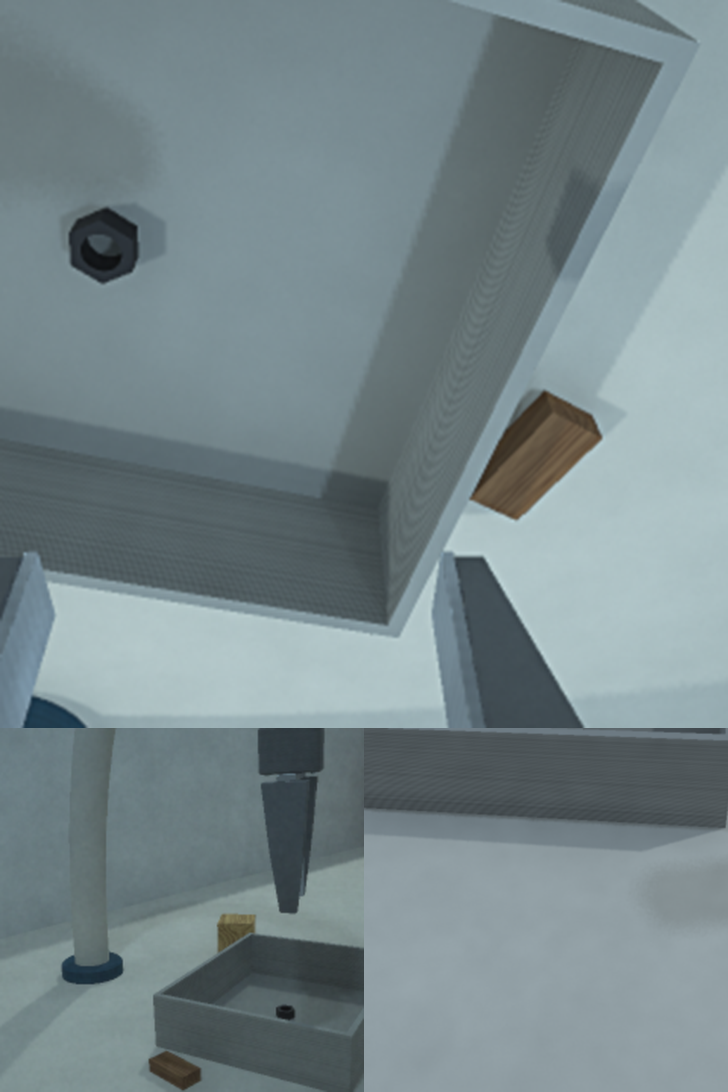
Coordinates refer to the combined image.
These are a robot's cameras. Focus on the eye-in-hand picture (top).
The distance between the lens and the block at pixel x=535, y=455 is 12.1 inches.
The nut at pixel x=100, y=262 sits 10.2 inches from the camera.
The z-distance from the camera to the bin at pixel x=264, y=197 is 10.0 inches.
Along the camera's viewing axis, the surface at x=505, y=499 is 12.6 inches out.
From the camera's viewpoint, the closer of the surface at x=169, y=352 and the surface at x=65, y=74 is the surface at x=65, y=74.
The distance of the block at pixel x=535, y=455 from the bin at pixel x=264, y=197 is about 5.4 inches.
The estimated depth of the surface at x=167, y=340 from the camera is 11.1 inches.
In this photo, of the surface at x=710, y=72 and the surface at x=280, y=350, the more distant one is the surface at x=280, y=350.
